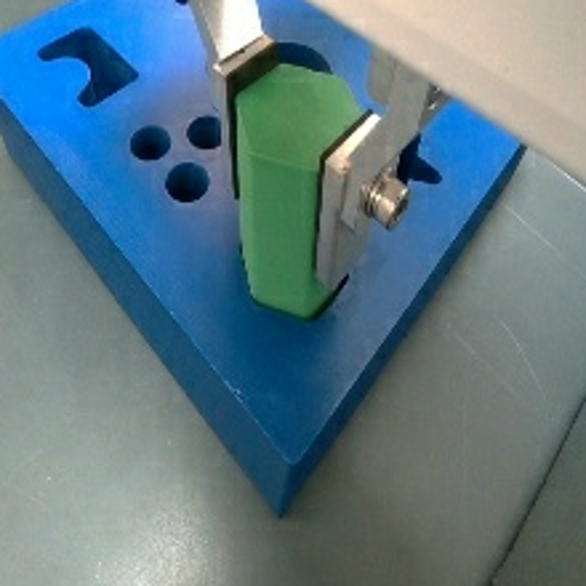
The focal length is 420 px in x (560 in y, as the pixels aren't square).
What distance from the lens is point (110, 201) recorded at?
0.556 ft

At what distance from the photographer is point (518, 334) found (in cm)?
22.6

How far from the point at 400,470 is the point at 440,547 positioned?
0.027 meters

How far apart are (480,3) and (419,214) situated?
0.125m

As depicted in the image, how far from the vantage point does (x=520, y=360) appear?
0.219 metres

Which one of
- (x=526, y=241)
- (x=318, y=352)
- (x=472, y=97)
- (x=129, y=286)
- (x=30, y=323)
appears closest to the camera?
(x=472, y=97)

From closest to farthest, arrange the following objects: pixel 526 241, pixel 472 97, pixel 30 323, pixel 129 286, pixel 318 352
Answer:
pixel 472 97
pixel 318 352
pixel 129 286
pixel 30 323
pixel 526 241

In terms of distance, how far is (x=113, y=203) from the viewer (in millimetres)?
169

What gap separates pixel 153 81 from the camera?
20.8 centimetres

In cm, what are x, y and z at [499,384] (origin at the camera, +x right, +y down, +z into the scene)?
(10.3, 3.4, 21.1)

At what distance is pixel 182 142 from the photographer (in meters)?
0.190

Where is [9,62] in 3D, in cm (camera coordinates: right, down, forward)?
(-14.5, -8.9, 20.4)

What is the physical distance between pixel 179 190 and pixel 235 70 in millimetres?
70

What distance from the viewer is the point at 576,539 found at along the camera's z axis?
0.161 metres

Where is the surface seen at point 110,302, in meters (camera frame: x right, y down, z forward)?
(-0.093, 0.004, 0.207)

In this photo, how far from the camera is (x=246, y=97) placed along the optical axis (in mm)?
134

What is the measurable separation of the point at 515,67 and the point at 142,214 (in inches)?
5.56

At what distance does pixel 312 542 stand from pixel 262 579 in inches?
0.91

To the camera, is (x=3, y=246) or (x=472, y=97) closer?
(x=472, y=97)

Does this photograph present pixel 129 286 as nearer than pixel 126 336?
Yes

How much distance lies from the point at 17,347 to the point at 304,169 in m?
0.159

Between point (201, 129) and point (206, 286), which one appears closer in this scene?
point (206, 286)

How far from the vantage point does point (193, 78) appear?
8.35 inches
